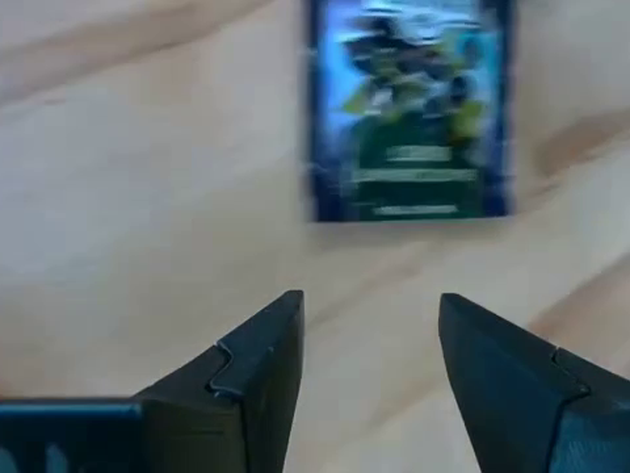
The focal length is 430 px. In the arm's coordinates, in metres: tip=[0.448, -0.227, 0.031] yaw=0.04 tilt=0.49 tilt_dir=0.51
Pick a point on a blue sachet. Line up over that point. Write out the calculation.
Blue sachet: at (410, 112)
Spot straight below the gripper: (351, 298)
Error right in the image ≈ 0.015 m
Error up in the image ≈ 0.053 m
Image right, in the arm's axes = (cos(yaw), sin(yaw)) = (cos(0.04), sin(0.04)) = (0.999, 0.040)
Image up, in the arm's axes = (-sin(yaw), cos(yaw)) = (-0.040, 0.999)
Move = error right × image right + error up × image up = 0.015 × (0.999, 0.040) + 0.053 × (-0.040, 0.999) = (0.013, 0.054) m
Target = tip + move = (0.448, -0.227) + (0.013, 0.054) = (0.461, -0.173) m
Distance to move = √(0.013² + 0.054²) = 0.056 m
Lined up already (within 0.02 m)? 0.056 ≥ 0.02, so no
